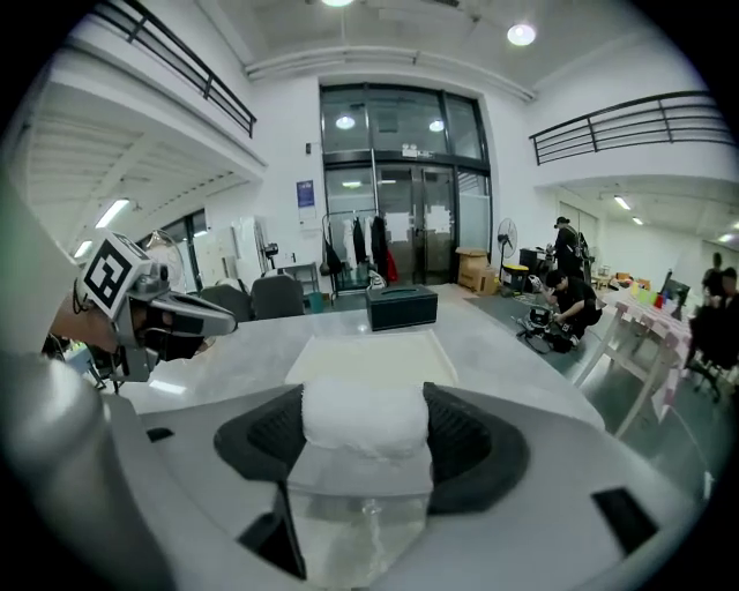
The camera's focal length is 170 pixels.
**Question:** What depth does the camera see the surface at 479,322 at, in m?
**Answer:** 0.492 m

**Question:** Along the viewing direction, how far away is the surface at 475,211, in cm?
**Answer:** 310.6 cm

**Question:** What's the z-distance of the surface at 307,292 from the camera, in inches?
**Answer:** 118.7 in

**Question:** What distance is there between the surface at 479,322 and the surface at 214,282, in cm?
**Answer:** 363.2 cm

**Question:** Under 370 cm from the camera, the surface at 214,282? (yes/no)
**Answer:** yes

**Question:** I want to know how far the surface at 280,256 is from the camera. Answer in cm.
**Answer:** 282.7 cm

